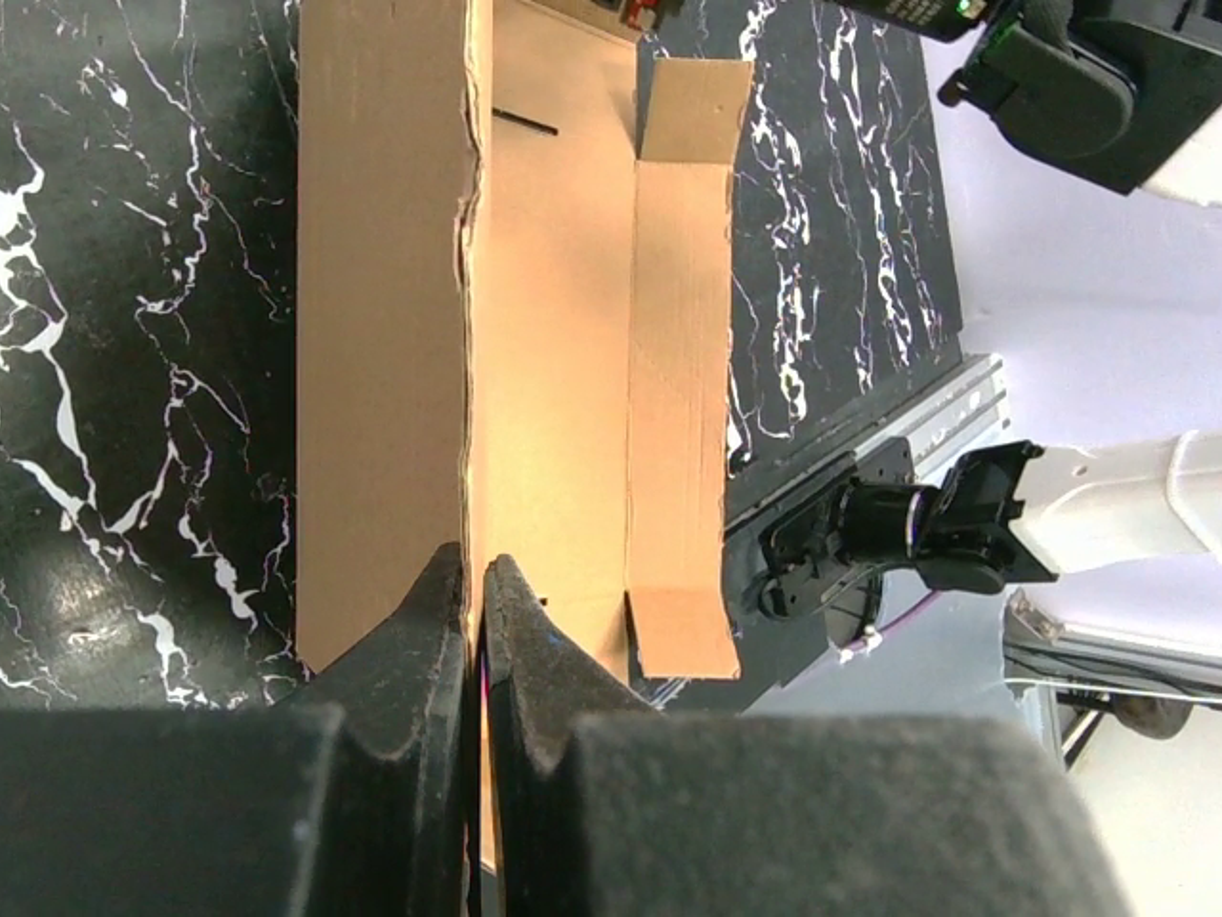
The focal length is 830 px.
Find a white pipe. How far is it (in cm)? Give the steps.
Pixel: (1198, 491)
Edge pixels: (1158, 442), (1172, 555)
Apparent span = √((1172 - 1158)² + (555 - 442)²) = 114 px
Actual span ≈ 6.2 cm
Depth = focal length × actual span / apparent span = 830 × 6.2 / 114 = 45.1 cm
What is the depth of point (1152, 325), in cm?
67.7
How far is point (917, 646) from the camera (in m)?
0.712
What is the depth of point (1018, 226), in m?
0.717
